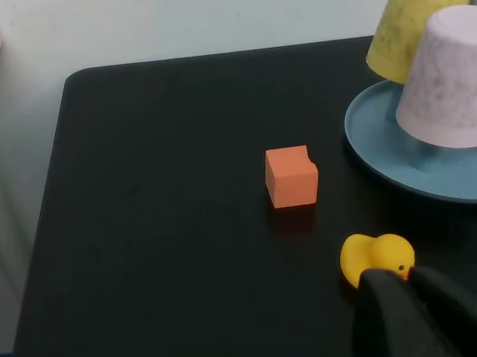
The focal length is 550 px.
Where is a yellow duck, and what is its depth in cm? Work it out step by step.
Position in the image: (390, 253)
Edges: (340, 260), (414, 260)
Span in pixels = 414 - 340 = 74 px
True span ≈ 5.3 cm
Depth = focal length * true span / span in pixels = 550 * 5.3 / 74 = 39.4 cm
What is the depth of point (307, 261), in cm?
43.8
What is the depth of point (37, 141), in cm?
80.3
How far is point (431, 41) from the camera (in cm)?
41.2
